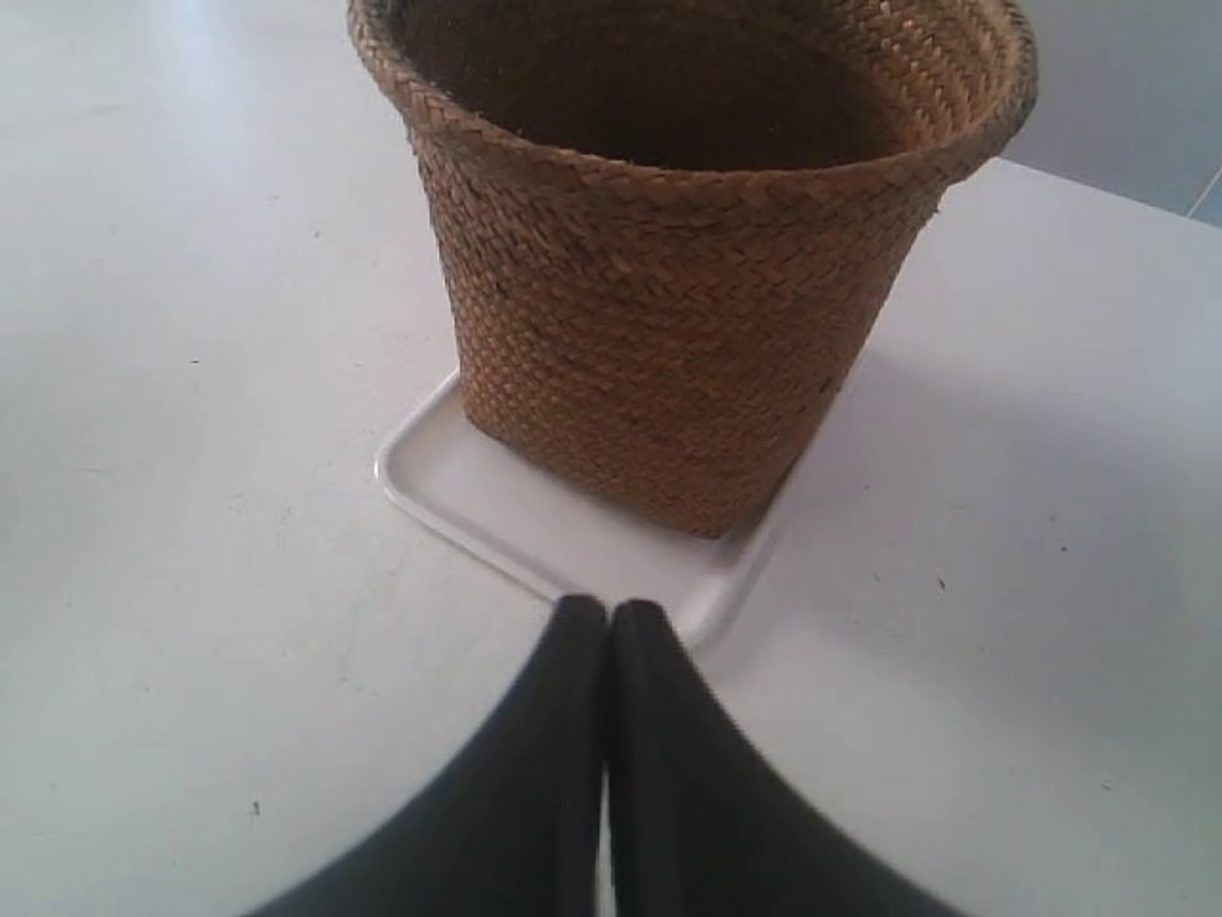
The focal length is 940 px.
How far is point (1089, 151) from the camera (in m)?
0.891
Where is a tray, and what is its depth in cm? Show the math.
Pixel: (552, 526)
Endpoints: (378, 453), (763, 566)
Apparent size = sqrt((763 - 378)^2 + (566 - 453)^2) = 401 px
Actual size: about 21.0 cm
Depth = focal length * actual size / apparent size = 940 * 21.0 / 401 = 49.2 cm
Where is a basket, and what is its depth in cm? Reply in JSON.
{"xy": [688, 287], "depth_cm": 33.6}
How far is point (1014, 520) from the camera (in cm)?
50.8
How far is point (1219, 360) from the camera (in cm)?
60.0
